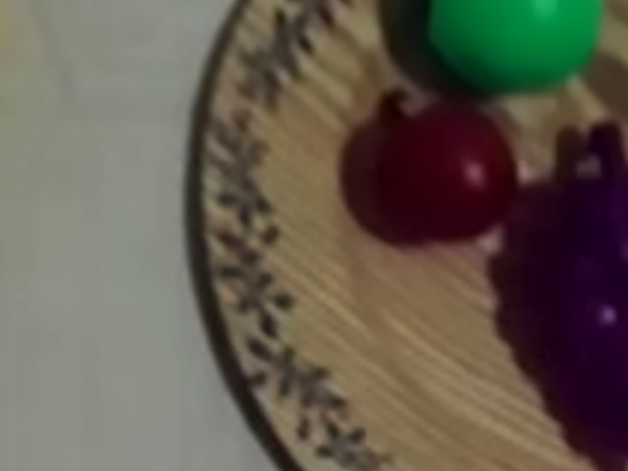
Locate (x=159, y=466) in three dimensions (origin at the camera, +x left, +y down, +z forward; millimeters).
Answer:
(54, 79, 390)

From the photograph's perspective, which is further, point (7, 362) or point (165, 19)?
point (165, 19)

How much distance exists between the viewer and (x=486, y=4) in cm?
40.2

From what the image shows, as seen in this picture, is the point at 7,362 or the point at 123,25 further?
the point at 123,25

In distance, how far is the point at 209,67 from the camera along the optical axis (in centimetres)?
42.3

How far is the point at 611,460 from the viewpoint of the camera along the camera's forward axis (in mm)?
438

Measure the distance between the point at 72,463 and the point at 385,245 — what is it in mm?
139

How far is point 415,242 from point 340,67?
0.072m

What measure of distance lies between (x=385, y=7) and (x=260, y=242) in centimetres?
10.9

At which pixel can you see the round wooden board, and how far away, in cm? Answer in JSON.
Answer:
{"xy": [367, 392], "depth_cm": 40.8}

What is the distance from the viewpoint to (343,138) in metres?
0.427

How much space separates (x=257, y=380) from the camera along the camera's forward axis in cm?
39.4

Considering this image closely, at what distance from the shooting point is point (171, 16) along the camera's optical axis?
0.422 metres

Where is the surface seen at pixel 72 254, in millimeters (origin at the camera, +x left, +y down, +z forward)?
(84, 6, 395)

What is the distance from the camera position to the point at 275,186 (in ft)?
1.353

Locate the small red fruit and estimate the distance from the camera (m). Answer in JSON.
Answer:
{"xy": [433, 168], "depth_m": 0.393}

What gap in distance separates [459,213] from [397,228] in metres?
0.026

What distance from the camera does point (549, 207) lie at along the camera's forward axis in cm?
45.2
